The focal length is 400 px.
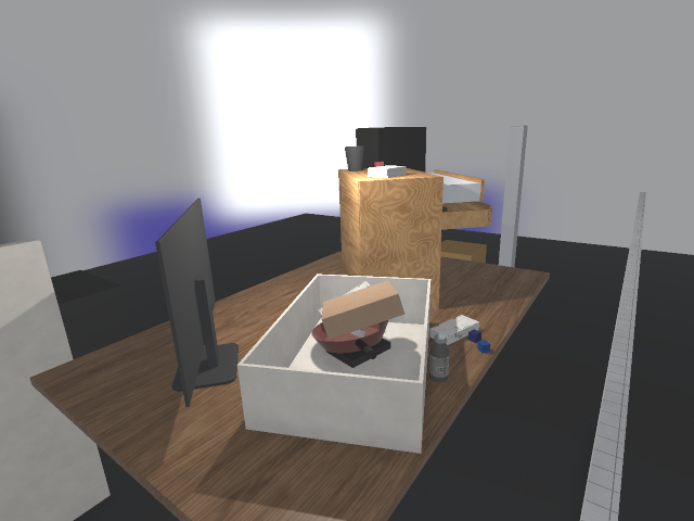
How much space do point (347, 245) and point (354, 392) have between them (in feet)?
3.058

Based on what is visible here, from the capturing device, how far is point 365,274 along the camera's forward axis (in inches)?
55.73

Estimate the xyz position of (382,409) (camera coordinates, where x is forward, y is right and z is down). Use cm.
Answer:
(82.2, 7.3, 30.8)

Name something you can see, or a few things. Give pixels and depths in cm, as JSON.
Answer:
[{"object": "box", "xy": [361, 309], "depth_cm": 103.6}, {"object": "bottle", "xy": [439, 359], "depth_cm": 104.6}, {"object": "cup", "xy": [355, 157], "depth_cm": 166.3}]

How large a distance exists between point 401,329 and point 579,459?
1.078 m

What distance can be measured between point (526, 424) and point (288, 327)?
1.421 meters

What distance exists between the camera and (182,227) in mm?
996

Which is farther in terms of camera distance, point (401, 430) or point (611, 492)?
point (401, 430)

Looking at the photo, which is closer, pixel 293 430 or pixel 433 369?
pixel 293 430

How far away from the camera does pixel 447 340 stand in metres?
1.244

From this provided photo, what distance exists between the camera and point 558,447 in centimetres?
177.5

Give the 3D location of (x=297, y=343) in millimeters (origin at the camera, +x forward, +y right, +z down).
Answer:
(1226, -152, 256)

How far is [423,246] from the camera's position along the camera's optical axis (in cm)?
141.9

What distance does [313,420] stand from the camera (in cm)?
87.0

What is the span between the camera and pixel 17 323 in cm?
128.1

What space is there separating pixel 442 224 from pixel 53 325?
1398 mm

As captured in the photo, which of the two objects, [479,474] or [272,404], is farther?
[479,474]

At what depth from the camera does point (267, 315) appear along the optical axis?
1.512 m
